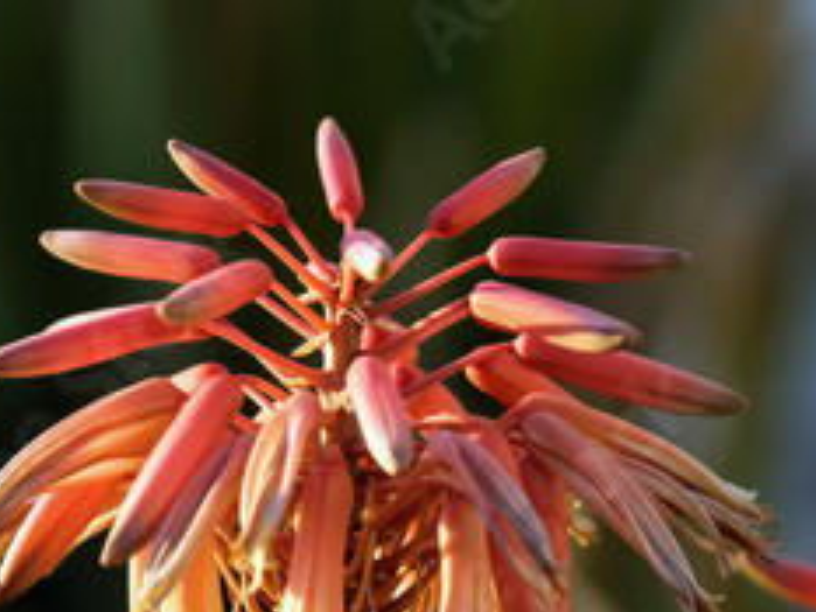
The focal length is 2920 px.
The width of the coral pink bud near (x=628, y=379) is 5mm.
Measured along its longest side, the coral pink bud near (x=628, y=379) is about 25mm.
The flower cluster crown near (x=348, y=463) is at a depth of 298mm.
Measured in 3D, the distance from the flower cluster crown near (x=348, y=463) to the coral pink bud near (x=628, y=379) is 32mm.
